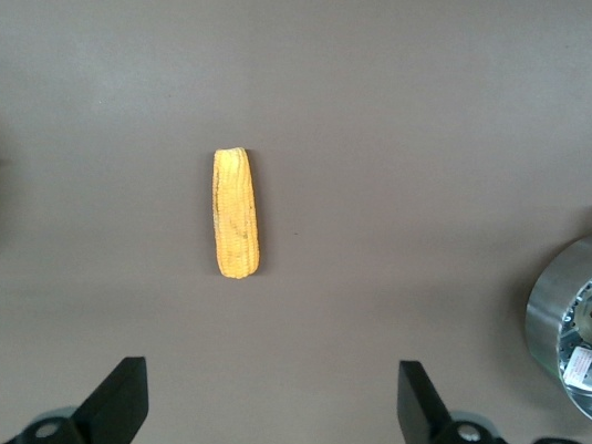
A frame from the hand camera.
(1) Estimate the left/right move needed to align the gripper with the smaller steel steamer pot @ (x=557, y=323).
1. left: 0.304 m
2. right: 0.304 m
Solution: 2.
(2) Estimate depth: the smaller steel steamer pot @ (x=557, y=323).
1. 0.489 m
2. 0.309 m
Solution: 1.
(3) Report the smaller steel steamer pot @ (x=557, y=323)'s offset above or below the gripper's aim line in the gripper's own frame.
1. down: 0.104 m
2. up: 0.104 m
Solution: 1.
